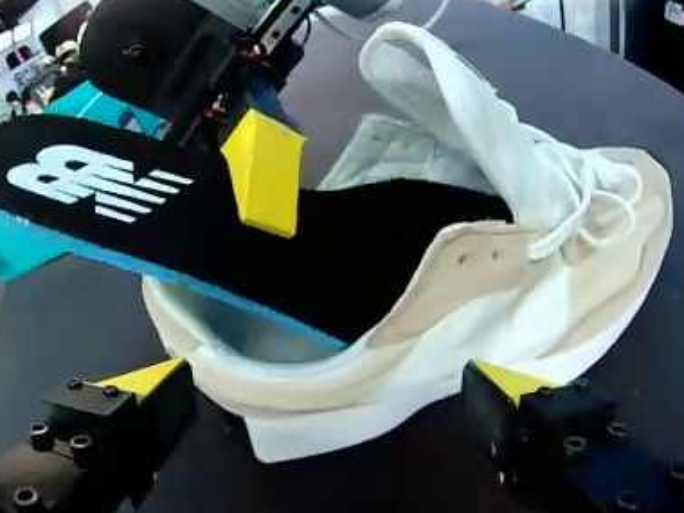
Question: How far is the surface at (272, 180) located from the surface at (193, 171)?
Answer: 2.6cm

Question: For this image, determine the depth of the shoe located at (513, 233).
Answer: 11.3cm

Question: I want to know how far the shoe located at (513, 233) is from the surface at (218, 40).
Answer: 15.6cm

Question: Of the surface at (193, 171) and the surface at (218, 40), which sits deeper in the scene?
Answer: the surface at (218, 40)

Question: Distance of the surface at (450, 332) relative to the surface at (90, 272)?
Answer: 38.4cm

